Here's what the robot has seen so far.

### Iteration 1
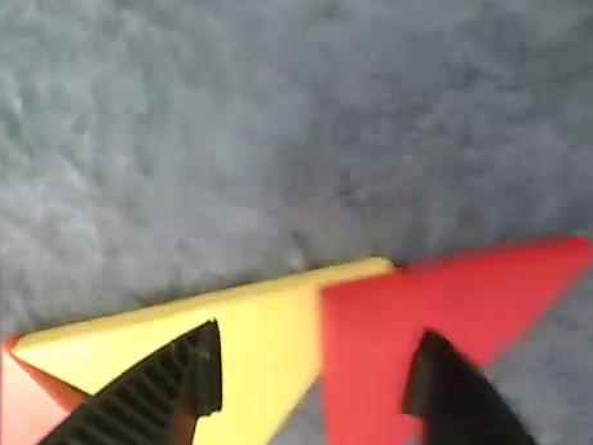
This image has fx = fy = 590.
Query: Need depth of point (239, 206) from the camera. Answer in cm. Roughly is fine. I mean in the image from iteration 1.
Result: 14 centimeters
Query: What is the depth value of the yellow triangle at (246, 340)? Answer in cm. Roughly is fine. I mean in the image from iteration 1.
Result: 15 centimeters

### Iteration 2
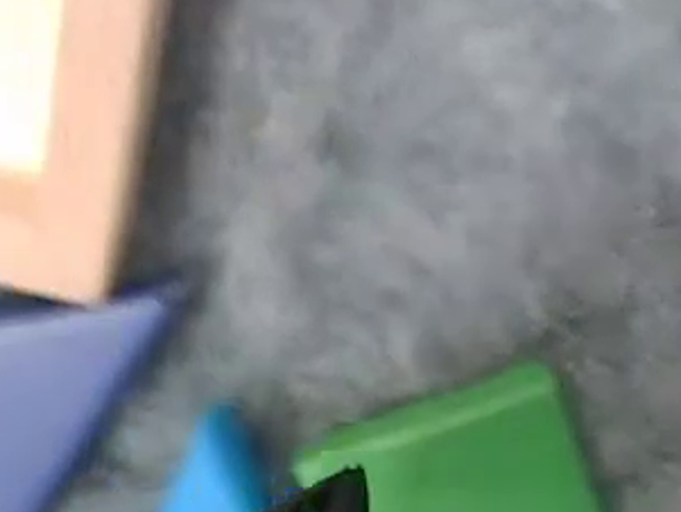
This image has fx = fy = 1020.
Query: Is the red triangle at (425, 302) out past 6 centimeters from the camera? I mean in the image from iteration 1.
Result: yep
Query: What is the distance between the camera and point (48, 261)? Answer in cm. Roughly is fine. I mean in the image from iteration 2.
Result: 12 centimeters
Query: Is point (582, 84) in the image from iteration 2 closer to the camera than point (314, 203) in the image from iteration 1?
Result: yep
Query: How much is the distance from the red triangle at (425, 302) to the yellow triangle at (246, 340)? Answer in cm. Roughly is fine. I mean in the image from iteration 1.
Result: 4 centimeters
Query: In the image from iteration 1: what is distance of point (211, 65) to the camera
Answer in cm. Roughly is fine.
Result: 13 centimeters
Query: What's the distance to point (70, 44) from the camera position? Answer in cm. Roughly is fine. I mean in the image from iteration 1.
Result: 13 centimeters
